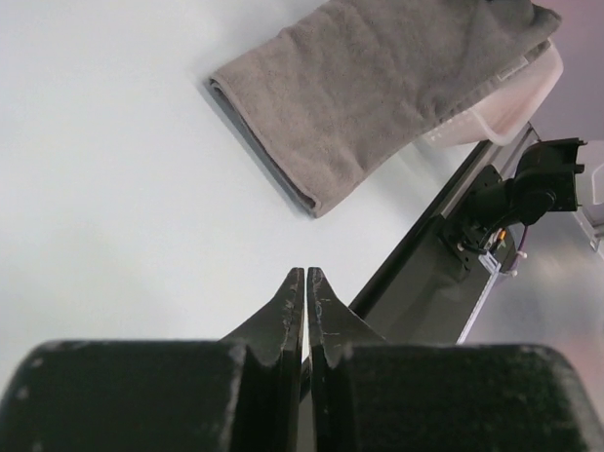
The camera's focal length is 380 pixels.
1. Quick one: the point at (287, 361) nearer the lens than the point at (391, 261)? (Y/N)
Y.
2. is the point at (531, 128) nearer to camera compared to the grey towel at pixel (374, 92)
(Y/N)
N.
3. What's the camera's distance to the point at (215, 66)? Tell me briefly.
The camera is separated from the point at (215, 66) by 39.3cm.
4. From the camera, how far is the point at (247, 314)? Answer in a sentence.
The distance from the camera to the point at (247, 314) is 34.0cm.
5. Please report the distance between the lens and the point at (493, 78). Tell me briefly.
The point at (493, 78) appears at a camera distance of 39.7cm.
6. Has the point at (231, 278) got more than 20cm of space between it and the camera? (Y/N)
Y.
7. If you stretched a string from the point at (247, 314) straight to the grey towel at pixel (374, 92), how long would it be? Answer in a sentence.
A string stretched from the point at (247, 314) to the grey towel at pixel (374, 92) would measure 28.2cm.
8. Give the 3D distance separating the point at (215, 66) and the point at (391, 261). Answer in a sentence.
The Euclidean distance from the point at (215, 66) to the point at (391, 261) measures 29.5cm.
